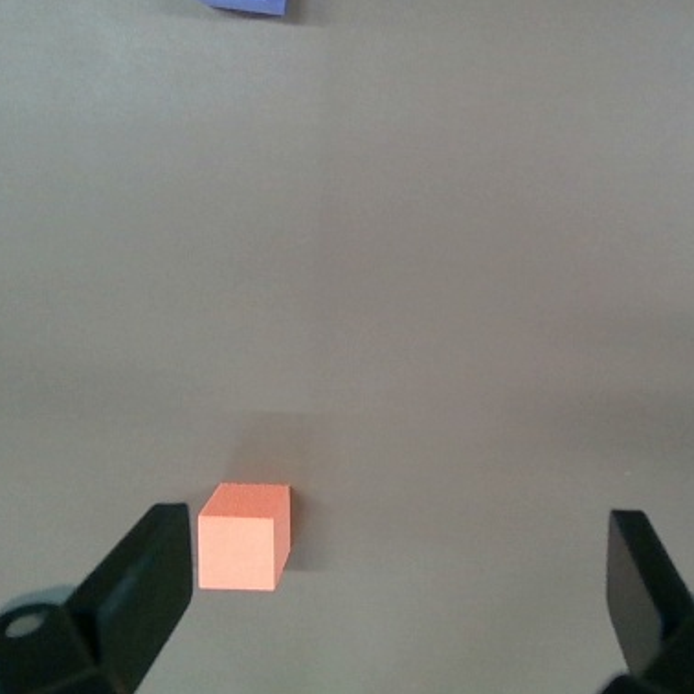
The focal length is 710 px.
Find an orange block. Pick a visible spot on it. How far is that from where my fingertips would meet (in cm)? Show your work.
Where the fingertips would meet: at (405, 522), depth ≈ 16.4 cm
Orange block: at (241, 537), depth ≈ 55.7 cm
Ahead = object depth − fingertip depth = 55.7 − 16.4 = 39.3 cm
Right of the fingertips ≈ -15.6 cm
Down from the fingertips ≈ 15.6 cm
Distance = √(ahead² + right² + down²) = √(39.3² + (-15.6)² + 15.6²) = 45.1 cm
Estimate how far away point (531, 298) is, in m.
0.59
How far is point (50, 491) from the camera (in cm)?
61.0
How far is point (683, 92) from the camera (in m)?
0.56
